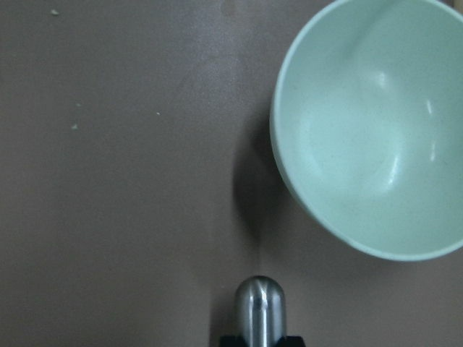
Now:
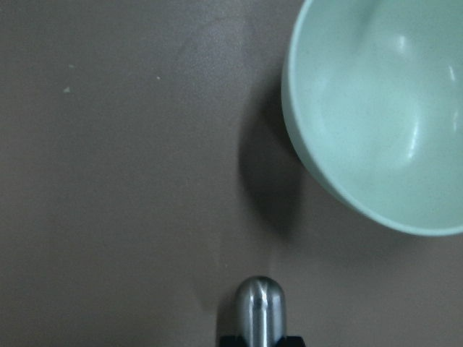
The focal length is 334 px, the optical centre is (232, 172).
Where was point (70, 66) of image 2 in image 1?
[77, 104]
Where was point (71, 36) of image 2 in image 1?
[78, 77]
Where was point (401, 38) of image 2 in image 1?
[383, 72]
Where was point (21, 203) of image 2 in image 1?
[33, 231]
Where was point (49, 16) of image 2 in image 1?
[58, 59]
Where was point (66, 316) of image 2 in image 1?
[74, 335]
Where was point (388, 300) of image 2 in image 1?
[376, 317]
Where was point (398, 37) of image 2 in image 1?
[380, 70]
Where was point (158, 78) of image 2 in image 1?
[157, 113]
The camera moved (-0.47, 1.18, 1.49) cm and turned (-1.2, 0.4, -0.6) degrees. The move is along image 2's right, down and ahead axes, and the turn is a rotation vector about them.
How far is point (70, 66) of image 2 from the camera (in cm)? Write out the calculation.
Match in image 1: (77, 104)
Lens distortion: small
With the camera's turn undone = (77, 104) rotated by (1.2, -0.4, 0.6) degrees = (74, 95)
Shift in y = 95 − 66 = 29 px
Pixels from centre = 95 − 172 = -77 px
Depth = (focal length × move down − pixels from centre × move ahead) ÷ shift = (334 × 1.18 − (-77) × 1.49) ÷ 29 = (394.12 − (-114.73)) ÷ 29 = 508.85 ÷ 29 = 17.5 cm
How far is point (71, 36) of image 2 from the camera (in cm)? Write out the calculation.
Match in image 1: (78, 77)
Lens distortion: small
With the camera's turn undone = (78, 77) rotated by (1.2, -0.4, 0.6) degrees = (75, 67)
Shift in y = 67 − 36 = 31 px
Pixels from centre = 67 − 172 = -105 px
Depth = (focal length × move down − pixels from centre × move ahead) ÷ shift = (334 × 1.18 − (-105) × 1.49) ÷ 31 = (394.12 − (-156.45)) ÷ 31 = 550.57 ÷ 31 = 17.8 cm
